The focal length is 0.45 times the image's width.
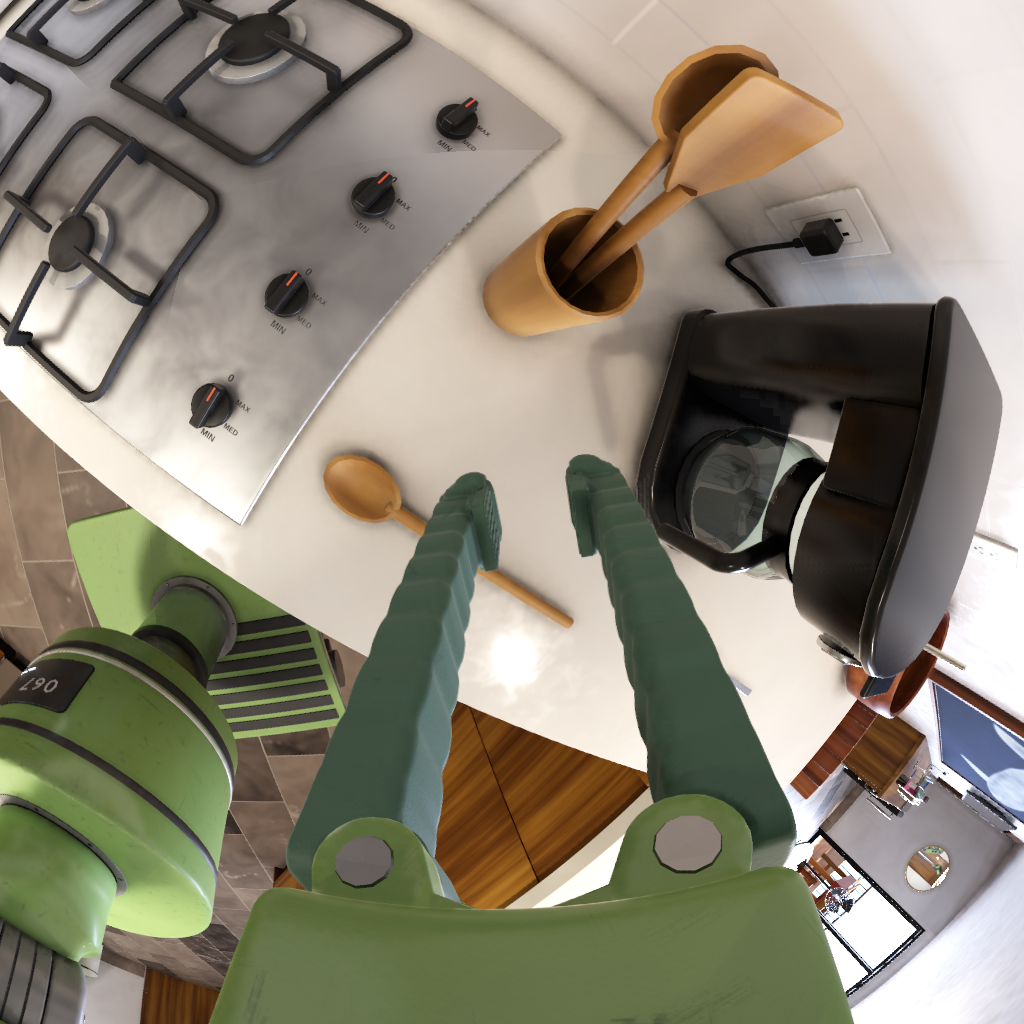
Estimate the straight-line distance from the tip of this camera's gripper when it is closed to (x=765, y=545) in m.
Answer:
0.198

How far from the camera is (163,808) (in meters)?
0.288

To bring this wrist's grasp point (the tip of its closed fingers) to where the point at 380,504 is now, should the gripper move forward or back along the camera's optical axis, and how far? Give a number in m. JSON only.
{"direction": "forward", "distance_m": 0.145}

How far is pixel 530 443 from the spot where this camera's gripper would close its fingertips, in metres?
0.186

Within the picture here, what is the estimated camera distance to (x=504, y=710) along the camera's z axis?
1.598 ft

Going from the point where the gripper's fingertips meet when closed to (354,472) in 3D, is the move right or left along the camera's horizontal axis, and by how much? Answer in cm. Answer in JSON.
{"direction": "left", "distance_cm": 14.1}

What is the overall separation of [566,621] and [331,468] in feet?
0.893

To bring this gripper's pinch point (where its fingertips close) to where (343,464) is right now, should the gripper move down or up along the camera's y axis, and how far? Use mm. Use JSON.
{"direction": "up", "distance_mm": 35}

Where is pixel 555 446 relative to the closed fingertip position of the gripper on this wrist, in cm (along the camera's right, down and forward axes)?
(2.9, -5.7, 18.5)

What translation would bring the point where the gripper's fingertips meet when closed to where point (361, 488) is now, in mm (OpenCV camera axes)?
(-137, -16, 139)

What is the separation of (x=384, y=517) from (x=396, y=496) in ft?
0.068

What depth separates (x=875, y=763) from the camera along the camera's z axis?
6.324ft

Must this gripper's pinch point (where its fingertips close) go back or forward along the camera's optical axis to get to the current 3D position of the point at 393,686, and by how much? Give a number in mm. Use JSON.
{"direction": "back", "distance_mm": 138}

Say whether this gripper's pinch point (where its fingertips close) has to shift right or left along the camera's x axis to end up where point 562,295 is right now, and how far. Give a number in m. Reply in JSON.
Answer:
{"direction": "right", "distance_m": 0.027}

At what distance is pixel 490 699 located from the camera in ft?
1.565

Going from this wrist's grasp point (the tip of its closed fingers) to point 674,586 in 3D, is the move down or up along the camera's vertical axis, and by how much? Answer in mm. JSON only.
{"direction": "down", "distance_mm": 23}

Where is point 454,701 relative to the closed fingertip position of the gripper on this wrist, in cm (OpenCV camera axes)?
(-2.7, 5.6, -11.3)

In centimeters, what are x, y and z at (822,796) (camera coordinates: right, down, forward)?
(322.4, 295.4, 337.5)

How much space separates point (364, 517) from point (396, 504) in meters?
0.029

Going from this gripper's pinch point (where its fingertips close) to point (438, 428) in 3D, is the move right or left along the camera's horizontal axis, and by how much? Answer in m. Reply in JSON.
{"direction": "left", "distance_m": 0.073}
